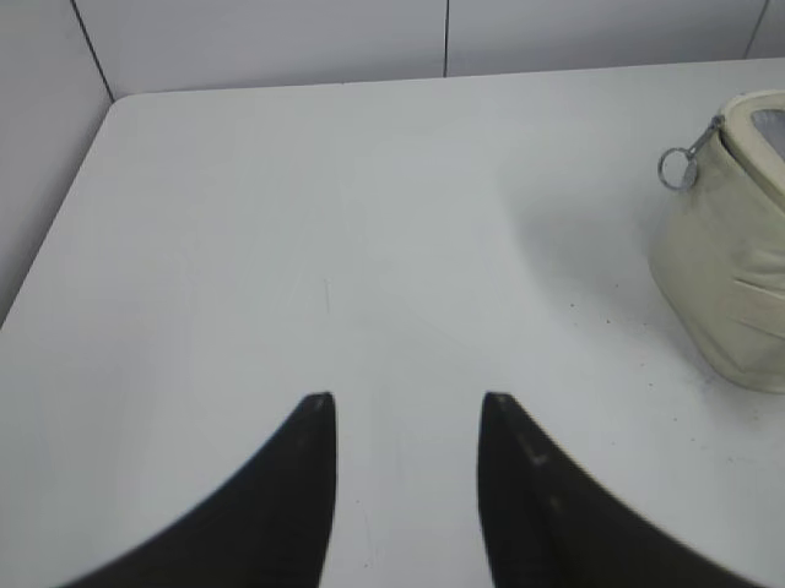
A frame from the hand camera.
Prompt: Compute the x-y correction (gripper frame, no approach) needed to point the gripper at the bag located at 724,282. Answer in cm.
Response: 21 centimeters to the right / 7 centimeters down

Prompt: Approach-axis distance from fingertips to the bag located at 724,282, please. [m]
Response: 0.27 meters

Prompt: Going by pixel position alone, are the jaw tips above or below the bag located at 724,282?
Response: below

